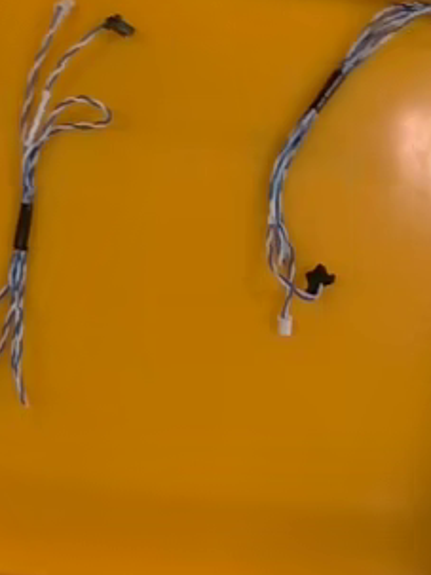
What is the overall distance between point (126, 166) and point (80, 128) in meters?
0.024

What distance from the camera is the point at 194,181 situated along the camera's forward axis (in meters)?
0.308

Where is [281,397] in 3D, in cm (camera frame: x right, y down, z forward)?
(2.8, 4.7, 32.6)

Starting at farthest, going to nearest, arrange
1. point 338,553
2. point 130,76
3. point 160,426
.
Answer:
point 338,553 → point 160,426 → point 130,76

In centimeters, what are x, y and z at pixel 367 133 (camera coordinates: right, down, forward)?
(6.1, -6.2, 31.5)

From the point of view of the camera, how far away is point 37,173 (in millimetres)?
298

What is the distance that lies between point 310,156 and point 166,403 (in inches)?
4.66

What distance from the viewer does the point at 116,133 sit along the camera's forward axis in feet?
0.987

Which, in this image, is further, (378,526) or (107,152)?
(378,526)

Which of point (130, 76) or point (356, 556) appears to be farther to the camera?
point (356, 556)

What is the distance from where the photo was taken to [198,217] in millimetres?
310

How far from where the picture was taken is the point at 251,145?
0.309 meters

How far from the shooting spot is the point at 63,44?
29.4 centimetres

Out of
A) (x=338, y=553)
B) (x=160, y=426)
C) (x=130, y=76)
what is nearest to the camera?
(x=130, y=76)

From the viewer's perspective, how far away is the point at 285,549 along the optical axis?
0.337 m

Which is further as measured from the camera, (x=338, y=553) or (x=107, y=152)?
(x=338, y=553)

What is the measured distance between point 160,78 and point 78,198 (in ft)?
0.189

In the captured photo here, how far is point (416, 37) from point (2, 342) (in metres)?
0.208

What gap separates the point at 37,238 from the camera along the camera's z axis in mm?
301

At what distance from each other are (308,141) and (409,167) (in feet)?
0.143

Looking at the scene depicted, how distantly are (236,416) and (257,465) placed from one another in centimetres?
2.5

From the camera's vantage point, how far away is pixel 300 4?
30.5 centimetres

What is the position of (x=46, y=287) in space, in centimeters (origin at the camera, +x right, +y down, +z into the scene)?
(-7.0, 0.0, 30.4)
